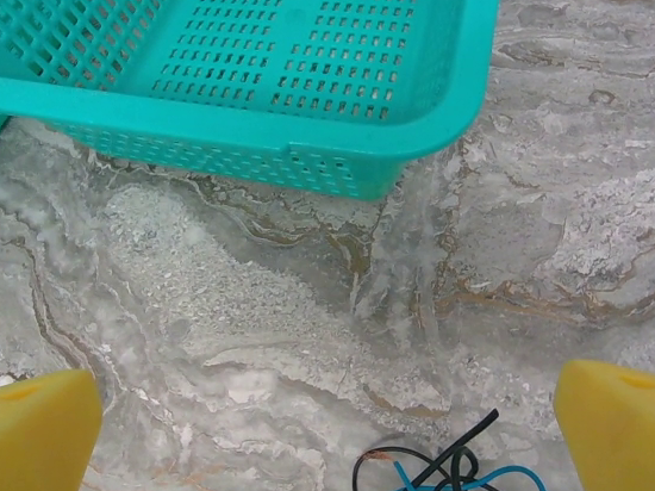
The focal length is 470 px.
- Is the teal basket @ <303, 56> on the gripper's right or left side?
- left
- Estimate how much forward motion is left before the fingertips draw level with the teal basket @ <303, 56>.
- 26.5 centimeters
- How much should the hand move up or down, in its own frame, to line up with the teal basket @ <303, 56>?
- up 3.2 centimeters
